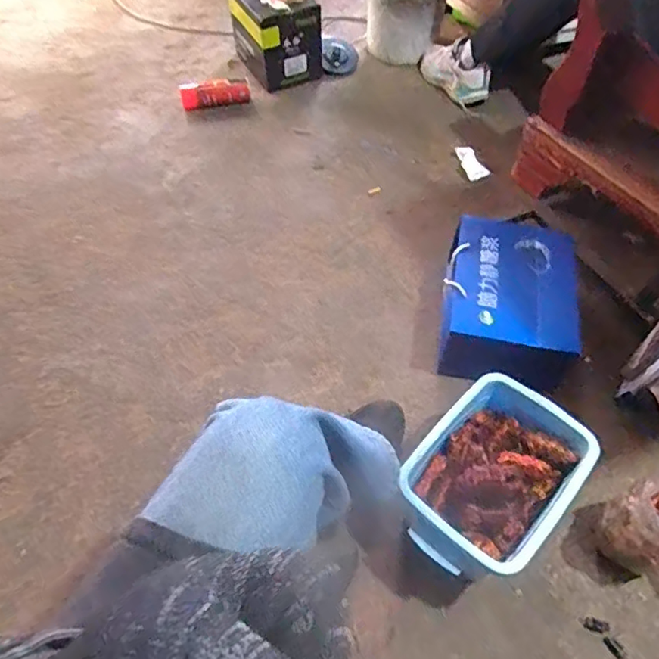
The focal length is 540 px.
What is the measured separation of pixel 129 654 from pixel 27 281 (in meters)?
1.18

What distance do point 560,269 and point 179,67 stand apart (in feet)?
4.34

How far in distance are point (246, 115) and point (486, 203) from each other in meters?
0.75

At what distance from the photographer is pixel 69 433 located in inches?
37.21

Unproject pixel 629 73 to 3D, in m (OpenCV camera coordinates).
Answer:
(0.609, -0.522, 1.116)

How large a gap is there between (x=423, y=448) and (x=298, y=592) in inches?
25.81

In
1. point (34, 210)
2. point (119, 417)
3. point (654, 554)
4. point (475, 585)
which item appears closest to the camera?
point (654, 554)

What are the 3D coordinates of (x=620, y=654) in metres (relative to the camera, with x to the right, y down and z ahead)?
(0.406, 0.455, 0.767)

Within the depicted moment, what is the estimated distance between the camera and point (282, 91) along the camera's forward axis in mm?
1621

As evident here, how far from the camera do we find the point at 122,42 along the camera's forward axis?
1823 millimetres

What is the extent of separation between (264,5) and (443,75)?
1.829ft

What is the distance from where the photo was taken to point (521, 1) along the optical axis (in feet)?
4.55

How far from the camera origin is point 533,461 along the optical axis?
31.71 inches

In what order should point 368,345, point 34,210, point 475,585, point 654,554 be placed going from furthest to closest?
point 34,210, point 368,345, point 475,585, point 654,554

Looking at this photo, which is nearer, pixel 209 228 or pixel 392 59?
pixel 209 228

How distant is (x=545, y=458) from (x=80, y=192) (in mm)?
1179

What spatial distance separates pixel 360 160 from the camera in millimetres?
1443

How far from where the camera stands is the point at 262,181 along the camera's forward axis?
1359 mm

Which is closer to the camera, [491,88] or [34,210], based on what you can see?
[34,210]

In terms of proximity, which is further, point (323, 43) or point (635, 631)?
point (323, 43)

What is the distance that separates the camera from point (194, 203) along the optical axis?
51.57 inches

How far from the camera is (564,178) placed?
1255 mm

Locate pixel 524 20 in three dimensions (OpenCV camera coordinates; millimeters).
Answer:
(503, -798, 1406)
